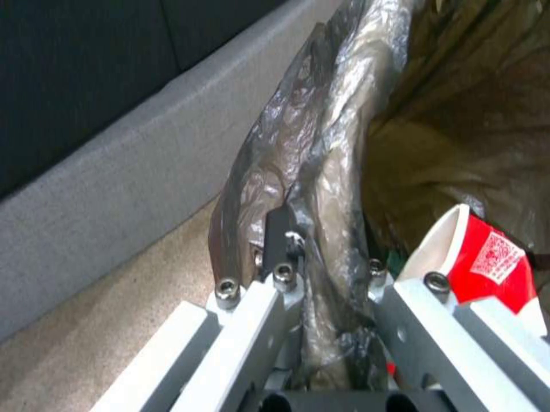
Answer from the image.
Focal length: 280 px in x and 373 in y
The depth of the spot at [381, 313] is 0.098 m.
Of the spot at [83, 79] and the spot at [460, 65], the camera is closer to the spot at [460, 65].
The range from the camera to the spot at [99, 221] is 0.410 m.
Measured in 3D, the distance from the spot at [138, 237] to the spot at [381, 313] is 0.462 m.
